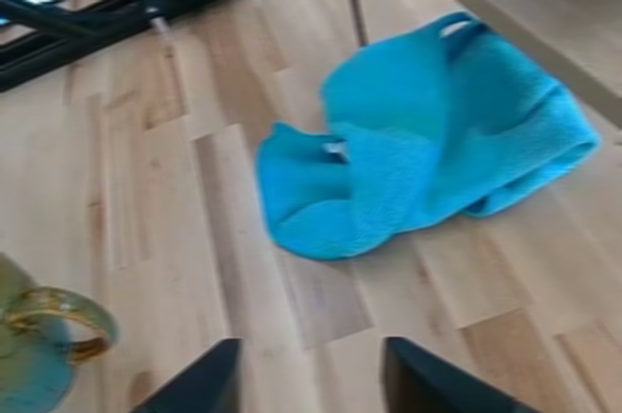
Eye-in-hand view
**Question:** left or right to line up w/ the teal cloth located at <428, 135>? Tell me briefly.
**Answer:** Right, no doubt.

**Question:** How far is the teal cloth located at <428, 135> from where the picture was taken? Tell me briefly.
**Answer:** Roughly 0.346 m from the viewpoint.

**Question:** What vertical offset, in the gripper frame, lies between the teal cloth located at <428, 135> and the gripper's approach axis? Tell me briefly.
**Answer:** Estimate: 0.019 m up.

